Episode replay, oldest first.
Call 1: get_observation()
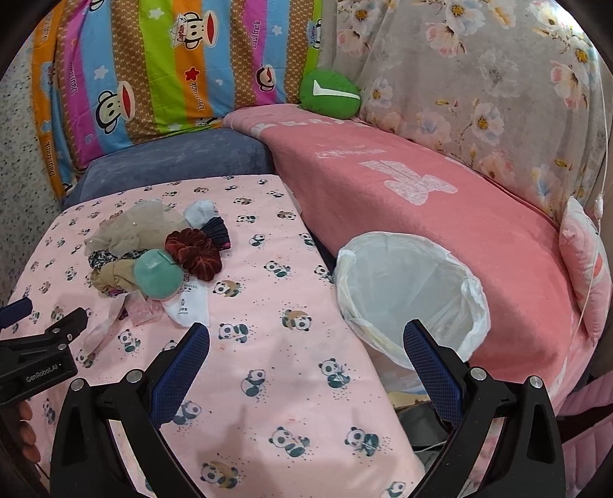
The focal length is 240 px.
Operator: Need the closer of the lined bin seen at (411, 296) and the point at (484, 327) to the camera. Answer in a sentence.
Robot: That would be the point at (484, 327).
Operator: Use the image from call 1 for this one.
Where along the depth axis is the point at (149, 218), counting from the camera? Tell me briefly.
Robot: 28.9cm or so.
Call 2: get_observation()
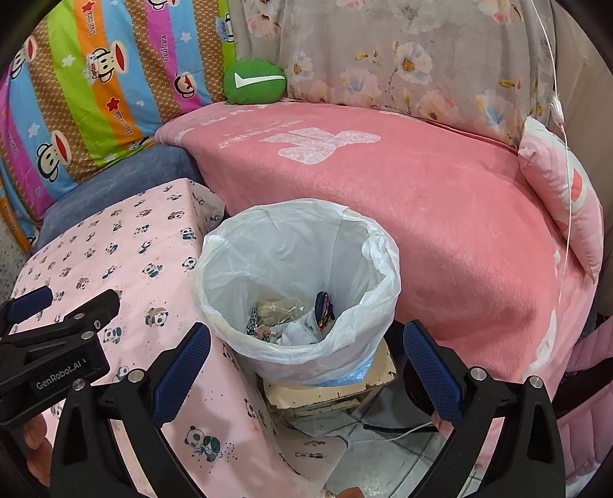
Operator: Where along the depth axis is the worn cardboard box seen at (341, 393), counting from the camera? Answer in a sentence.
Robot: Its depth is about 39.3cm.
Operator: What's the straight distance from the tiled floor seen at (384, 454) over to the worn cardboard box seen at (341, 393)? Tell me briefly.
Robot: Best guess: 58.5cm.
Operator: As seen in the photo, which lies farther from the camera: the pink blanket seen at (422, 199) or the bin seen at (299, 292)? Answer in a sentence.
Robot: The bin is further.
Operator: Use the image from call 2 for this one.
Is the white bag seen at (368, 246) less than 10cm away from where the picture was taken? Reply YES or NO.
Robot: NO
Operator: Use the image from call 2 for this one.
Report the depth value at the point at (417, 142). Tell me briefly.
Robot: Maybe 53.3cm.
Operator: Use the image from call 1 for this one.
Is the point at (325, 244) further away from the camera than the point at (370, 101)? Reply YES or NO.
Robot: NO
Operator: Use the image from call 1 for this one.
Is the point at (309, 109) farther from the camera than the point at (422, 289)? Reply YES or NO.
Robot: YES
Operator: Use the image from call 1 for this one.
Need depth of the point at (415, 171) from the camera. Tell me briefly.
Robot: 64.5cm.
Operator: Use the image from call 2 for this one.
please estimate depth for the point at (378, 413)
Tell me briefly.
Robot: Roughly 72.6cm from the viewpoint.
